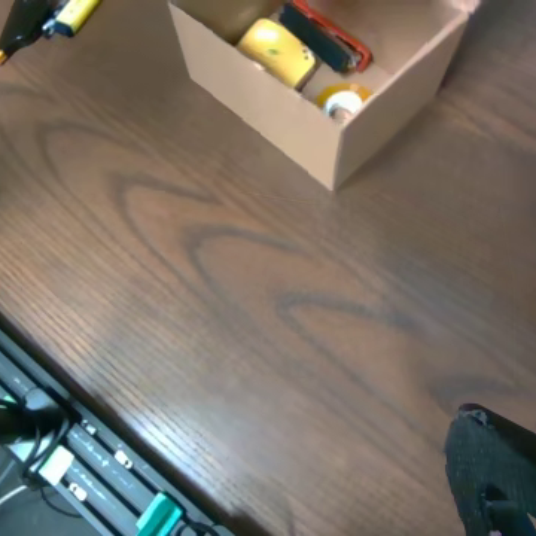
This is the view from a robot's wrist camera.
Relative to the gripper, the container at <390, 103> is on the right.
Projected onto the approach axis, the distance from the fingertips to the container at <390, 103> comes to 31.1 cm.
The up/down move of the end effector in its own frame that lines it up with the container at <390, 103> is 3.2 cm up.
